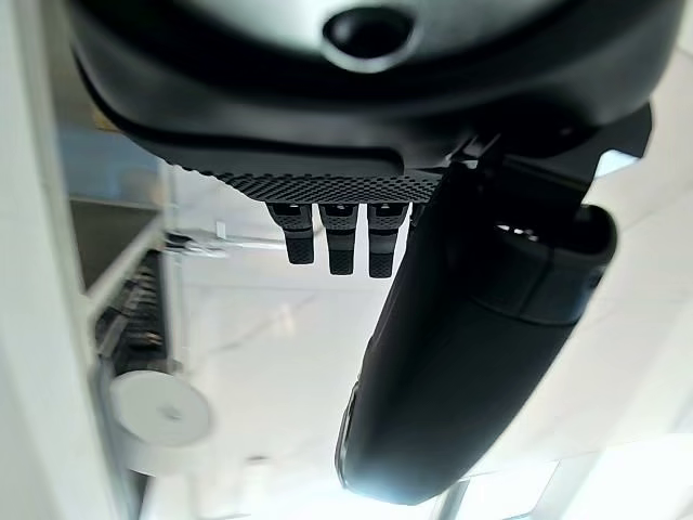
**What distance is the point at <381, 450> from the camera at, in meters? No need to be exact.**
0.08 m.

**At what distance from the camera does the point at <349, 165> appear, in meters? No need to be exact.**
0.07 m.

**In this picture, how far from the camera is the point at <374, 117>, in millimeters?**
53 mm.

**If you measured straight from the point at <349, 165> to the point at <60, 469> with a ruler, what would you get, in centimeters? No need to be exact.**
32 cm.

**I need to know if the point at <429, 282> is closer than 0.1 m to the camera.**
Yes.

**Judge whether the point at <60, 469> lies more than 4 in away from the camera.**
Yes.

